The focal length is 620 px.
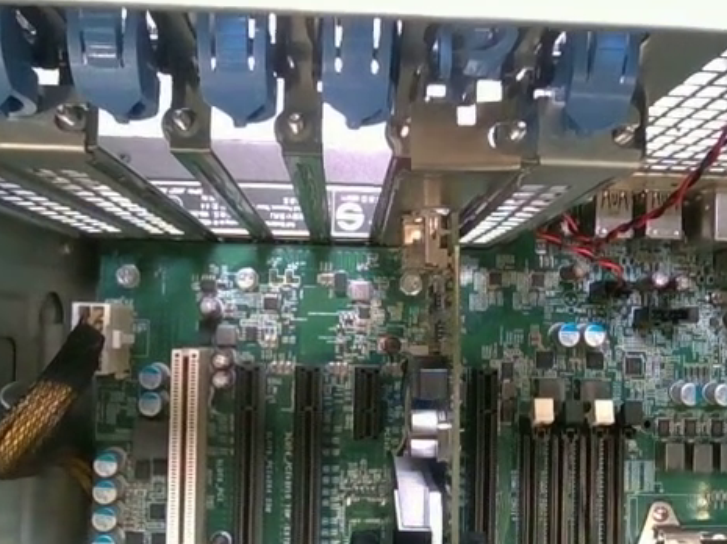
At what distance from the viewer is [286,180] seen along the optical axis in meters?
0.140

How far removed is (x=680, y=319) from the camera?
214 mm

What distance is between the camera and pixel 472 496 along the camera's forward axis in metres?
0.212

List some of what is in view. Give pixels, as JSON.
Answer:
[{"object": "gpu", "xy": [422, 447]}]

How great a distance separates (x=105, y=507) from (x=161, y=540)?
0.073 ft

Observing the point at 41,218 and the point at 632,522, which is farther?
the point at 632,522

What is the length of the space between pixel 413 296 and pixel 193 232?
0.261 ft

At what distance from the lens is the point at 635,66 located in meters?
0.101

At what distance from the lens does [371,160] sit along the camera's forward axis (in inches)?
4.83

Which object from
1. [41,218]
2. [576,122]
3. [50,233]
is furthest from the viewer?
[50,233]

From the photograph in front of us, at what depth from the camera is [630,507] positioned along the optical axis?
0.216 m

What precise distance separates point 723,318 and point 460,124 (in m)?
0.166

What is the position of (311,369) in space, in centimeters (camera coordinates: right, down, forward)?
(-1.8, 3.4, 21.2)

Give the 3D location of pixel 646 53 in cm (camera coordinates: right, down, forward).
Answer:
(4.8, -3.7, 10.5)

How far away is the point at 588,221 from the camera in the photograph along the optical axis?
0.214 meters

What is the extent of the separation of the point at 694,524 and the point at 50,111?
0.239 metres

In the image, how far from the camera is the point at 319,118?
0.112m

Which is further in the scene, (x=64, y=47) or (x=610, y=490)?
(x=610, y=490)
